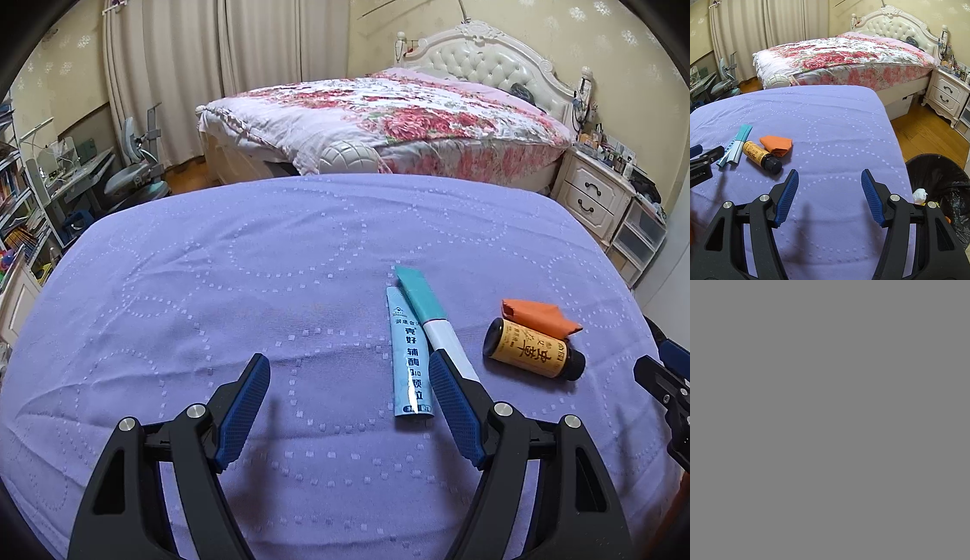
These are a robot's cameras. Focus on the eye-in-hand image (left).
**Report the depth value at the purple cloth located at 259,280.
A) 82 cm
B) 175 cm
C) 38 cm
D) 18 cm**
D)

**Range to the point at 228,100?
A) 89 cm
B) 52 cm**
A)

**Range to the small brown bottle located at 533,349?
A) 4 cm
B) 21 cm
C) 12 cm
D) 6 cm**
C)

**Would you say the orange wrapper located at 537,314 sits under 31 cm away from the camera?
A) Yes
B) No**
A)

**Please verify whether the lens is less than 3.9 cm from the point at 467,487.
A) No
B) Yes**
A)

**Could you check which is nearer to the camera, the point at 322,507 or the point at 291,401?
A) the point at 291,401
B) the point at 322,507**
B)

**I'm trying to figure out how much farther back the point at 267,97 is than the point at 382,399. Any idea?
A) 200 cm
B) 99 cm
C) 70 cm
D) 141 cm**
C)

